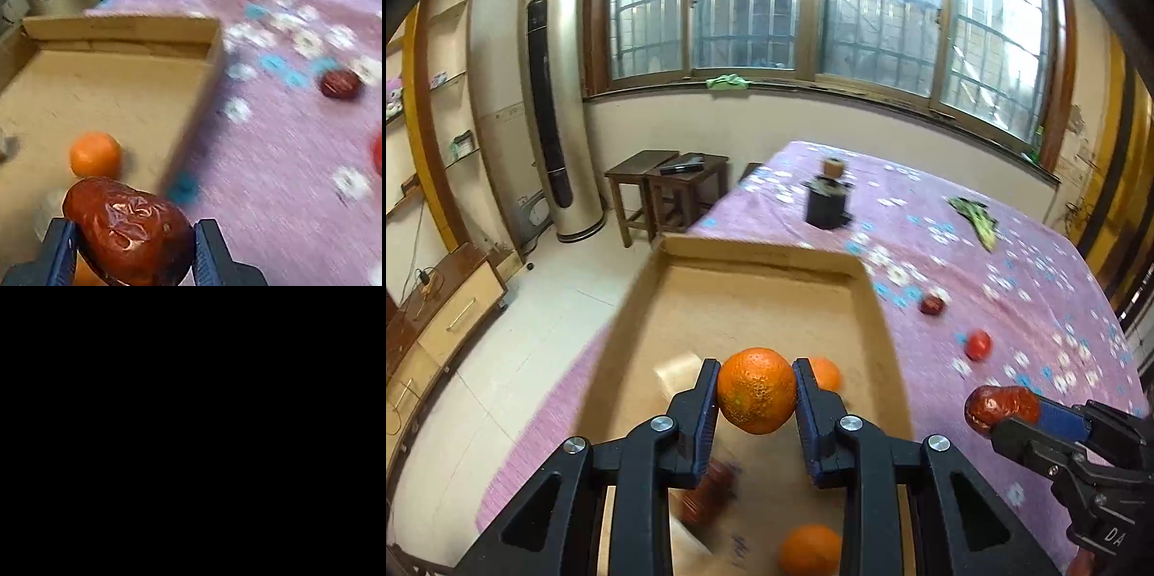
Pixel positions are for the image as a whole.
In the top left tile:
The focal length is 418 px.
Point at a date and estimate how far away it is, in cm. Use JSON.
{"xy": [130, 244], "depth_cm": 10.6}
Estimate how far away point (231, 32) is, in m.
0.35
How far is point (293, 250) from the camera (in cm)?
19.5
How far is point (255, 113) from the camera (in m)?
0.27
